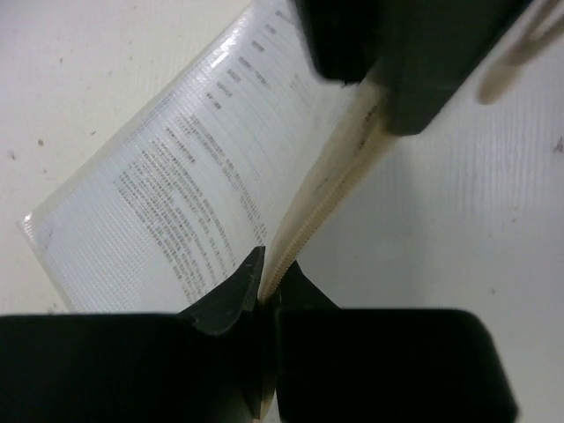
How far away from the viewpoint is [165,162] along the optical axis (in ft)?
0.83

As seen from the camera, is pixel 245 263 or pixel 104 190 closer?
pixel 245 263

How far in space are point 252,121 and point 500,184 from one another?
0.17 meters

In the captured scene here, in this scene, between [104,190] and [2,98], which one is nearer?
[104,190]

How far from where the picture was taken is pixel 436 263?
8.50 inches

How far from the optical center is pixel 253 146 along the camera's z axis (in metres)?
0.24

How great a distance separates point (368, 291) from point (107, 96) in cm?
24.4

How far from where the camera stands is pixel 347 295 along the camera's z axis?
222mm

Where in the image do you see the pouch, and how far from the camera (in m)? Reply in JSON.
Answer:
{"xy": [177, 194], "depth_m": 0.248}

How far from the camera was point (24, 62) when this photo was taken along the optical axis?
0.28m

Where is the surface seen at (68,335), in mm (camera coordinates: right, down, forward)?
(-21, 12, 33)

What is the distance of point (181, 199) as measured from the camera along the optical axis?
24.7 cm

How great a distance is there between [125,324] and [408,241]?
8.23 inches

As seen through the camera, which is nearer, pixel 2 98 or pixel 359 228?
pixel 359 228

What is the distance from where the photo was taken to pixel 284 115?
9.56 inches

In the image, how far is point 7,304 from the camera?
258mm

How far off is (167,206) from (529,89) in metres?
0.26

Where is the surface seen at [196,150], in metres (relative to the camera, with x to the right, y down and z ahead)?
(-0.064, -0.048, 0.250)
